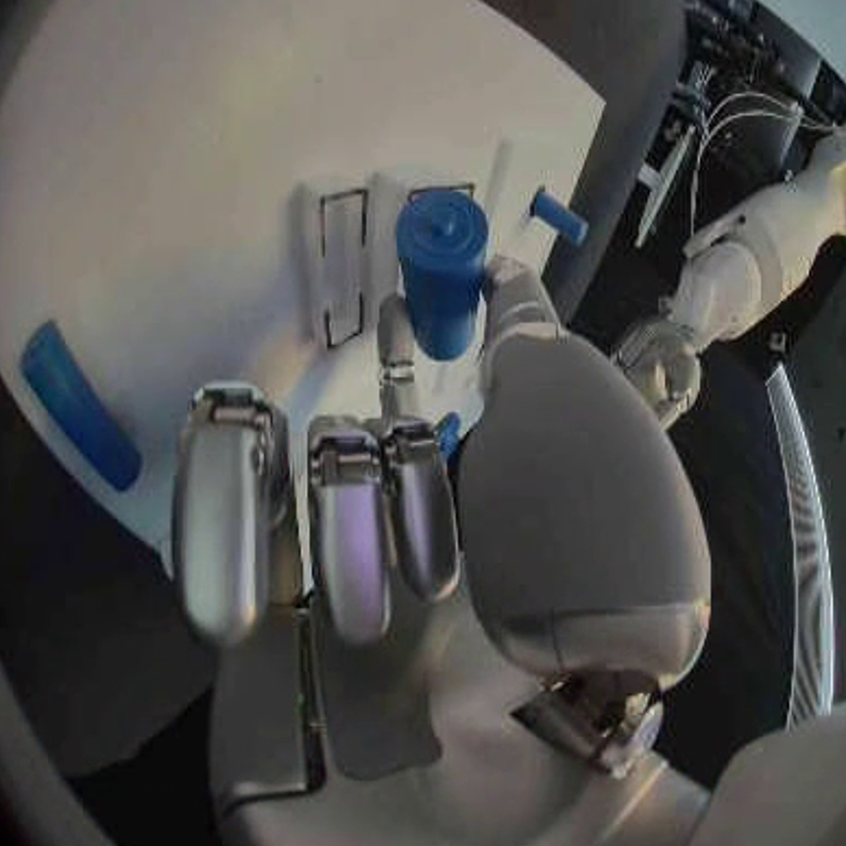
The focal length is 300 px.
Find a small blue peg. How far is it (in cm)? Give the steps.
Location: (559, 214)
Endpoints: (535, 199), (585, 237)
Apparent size = sqrt((585 - 535)^2 + (237 - 199)^2) = 63 px
Real size: about 4.3 cm
Distance from the camera = focal length * real size / apparent size = 300 * 4.3 / 63 = 20.5 cm
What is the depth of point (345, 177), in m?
0.09
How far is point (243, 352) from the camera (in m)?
0.09
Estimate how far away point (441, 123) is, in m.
0.11
